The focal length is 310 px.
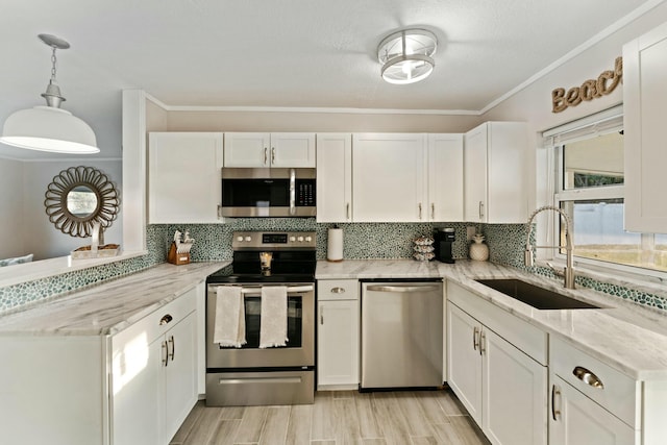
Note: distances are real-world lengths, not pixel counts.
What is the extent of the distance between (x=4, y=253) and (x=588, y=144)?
24.1 ft

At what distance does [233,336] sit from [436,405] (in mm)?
1526

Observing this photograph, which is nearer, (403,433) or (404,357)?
(403,433)

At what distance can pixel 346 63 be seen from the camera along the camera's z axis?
2.06 meters

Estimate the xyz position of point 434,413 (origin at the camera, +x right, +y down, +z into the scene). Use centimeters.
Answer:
(70, 132, 218)

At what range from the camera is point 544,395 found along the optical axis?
1.32 metres

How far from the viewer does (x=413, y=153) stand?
2748 mm

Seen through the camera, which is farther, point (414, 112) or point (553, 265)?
point (414, 112)

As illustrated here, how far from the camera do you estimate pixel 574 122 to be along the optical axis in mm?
1989

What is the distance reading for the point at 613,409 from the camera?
995 millimetres

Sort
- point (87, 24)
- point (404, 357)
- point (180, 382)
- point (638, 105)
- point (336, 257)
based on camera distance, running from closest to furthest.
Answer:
point (638, 105) < point (87, 24) < point (180, 382) < point (404, 357) < point (336, 257)

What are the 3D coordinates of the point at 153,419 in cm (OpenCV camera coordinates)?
(-92, 101, 161)

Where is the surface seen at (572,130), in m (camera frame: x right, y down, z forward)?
(1.55, -0.59, 2.03)

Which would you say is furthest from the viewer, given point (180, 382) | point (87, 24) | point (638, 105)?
point (180, 382)

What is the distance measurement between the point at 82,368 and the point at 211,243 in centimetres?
174

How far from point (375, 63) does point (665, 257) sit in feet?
6.20

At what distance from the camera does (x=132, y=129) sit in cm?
252

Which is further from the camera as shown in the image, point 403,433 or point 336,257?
point 336,257

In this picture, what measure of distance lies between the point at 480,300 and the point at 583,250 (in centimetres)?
82

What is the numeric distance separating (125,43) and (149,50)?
0.12 meters

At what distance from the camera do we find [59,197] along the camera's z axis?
504 centimetres

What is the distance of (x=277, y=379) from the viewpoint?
226 centimetres

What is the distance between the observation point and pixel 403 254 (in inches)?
120
